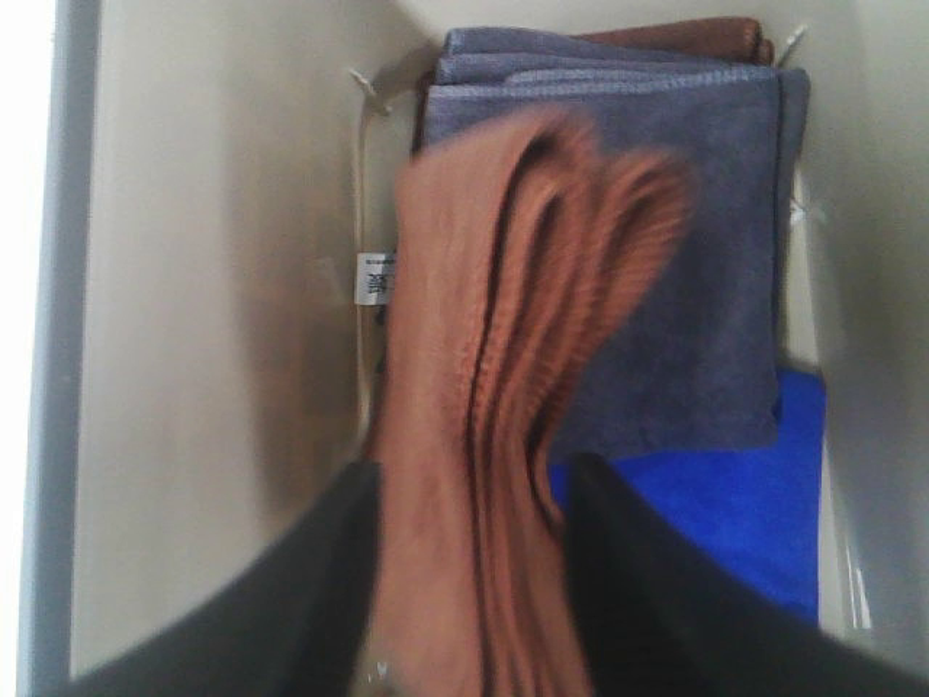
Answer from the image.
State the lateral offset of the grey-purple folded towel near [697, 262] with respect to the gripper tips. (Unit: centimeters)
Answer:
10.1 cm right or so.
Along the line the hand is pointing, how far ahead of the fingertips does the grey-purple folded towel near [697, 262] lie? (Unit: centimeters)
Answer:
Around 19.0 cm to go.
